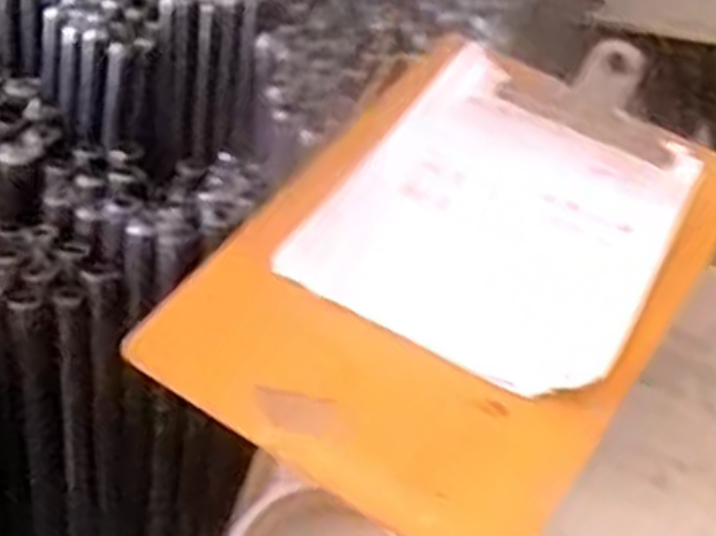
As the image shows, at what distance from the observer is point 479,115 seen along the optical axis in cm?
57.5

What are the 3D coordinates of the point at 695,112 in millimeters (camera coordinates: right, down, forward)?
(401, -185, 1279)

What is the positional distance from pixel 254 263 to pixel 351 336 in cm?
5.7

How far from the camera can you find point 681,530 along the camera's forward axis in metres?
0.54

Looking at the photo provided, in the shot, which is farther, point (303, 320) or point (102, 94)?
point (102, 94)

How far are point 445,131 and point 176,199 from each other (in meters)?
0.27

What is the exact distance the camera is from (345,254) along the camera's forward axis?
19.80 inches

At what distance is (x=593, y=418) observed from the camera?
1.477 feet

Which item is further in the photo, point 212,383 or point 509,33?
point 509,33

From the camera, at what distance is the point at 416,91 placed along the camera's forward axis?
578 mm

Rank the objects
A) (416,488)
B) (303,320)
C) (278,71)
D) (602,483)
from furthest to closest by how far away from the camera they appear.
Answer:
(278,71), (602,483), (303,320), (416,488)

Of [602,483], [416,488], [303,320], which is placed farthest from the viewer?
[602,483]

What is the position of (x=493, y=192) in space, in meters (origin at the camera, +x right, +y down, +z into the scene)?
(0.068, -0.038, 0.535)

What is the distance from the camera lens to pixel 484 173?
1.780 ft

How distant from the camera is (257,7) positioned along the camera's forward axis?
764mm

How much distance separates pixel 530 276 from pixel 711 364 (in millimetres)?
170

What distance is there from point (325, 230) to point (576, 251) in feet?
0.40

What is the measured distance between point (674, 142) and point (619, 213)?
61mm

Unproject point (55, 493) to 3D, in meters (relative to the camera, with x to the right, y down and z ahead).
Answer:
(-0.222, 0.165, 0.772)

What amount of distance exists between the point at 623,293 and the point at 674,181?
89 millimetres

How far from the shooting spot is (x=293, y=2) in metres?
0.79

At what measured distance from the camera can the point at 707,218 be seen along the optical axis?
53.5 centimetres
